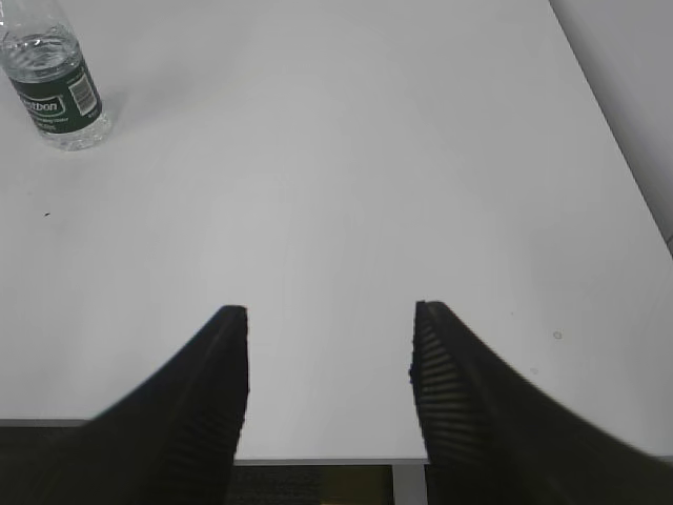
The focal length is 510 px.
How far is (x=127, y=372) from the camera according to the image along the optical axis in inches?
14.27

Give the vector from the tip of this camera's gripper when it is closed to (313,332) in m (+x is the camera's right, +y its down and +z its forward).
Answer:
(-0.018, 0.050, 0.269)

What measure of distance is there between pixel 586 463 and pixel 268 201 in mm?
414

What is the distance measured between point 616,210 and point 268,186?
0.33 meters

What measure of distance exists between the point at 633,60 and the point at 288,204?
0.41 metres

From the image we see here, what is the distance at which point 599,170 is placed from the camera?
52.0 centimetres

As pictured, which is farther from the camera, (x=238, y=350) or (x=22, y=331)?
(x=22, y=331)

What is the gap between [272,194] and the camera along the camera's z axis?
1.535 feet

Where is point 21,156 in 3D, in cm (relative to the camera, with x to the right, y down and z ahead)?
(-28.6, -6.9, 46.9)

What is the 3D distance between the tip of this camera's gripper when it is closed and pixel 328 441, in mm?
251

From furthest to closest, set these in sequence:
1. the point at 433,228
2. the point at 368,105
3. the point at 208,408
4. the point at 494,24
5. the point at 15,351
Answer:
the point at 494,24 → the point at 368,105 → the point at 433,228 → the point at 15,351 → the point at 208,408

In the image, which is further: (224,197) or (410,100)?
(410,100)

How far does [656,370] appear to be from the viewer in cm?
39.3

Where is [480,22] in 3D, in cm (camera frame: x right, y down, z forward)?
(18.1, -27.1, 66.8)

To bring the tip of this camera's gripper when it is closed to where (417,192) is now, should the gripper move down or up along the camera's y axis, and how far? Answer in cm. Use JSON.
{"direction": "up", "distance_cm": 6.4}

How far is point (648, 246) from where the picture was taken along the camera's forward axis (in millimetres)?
465

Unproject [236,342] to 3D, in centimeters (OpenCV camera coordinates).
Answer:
(-2.1, 2.2, 10.4)

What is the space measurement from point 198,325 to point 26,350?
0.12m

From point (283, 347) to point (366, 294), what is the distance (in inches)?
3.13

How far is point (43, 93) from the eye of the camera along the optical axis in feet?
1.41

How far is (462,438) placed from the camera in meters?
0.09

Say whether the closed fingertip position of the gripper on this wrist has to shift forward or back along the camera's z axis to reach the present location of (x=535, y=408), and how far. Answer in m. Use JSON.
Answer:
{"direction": "back", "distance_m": 0.045}

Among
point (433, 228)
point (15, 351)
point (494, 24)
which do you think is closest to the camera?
point (15, 351)

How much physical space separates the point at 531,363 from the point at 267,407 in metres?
0.20

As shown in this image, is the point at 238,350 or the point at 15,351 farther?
the point at 15,351

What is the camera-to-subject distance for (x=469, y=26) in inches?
26.02

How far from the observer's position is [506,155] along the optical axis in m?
0.52
